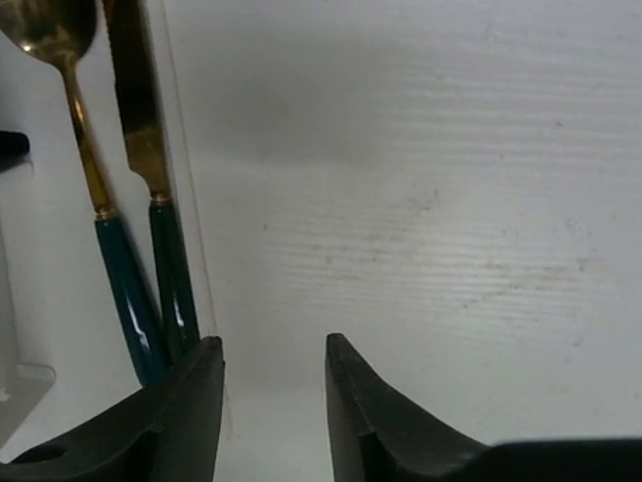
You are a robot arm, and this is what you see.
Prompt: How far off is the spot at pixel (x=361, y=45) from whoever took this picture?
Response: Estimated at 7.4 in.

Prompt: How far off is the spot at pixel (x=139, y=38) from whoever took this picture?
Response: Estimated at 7.4 in.

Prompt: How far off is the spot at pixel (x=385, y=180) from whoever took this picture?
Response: Estimated at 8.1 in.

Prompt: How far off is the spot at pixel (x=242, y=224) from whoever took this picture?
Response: Estimated at 8.5 in.

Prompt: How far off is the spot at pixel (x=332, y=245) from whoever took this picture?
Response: Estimated at 8.5 in.

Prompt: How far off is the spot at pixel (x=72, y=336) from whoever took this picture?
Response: Estimated at 9.5 in.

